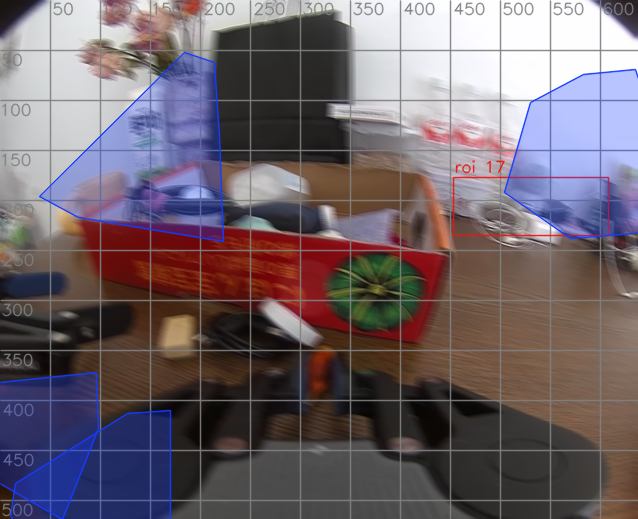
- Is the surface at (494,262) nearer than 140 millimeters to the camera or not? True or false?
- False.
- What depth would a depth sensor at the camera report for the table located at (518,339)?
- About 198 millimeters.
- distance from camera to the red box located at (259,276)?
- About 195 millimeters.
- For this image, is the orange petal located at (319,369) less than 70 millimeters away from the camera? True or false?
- False.
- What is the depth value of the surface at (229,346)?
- About 170 millimeters.
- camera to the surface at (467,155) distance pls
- About 443 millimeters.
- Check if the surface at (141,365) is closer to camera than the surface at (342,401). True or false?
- False.
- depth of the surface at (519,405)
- About 148 millimeters.
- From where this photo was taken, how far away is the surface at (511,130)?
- About 390 millimeters.
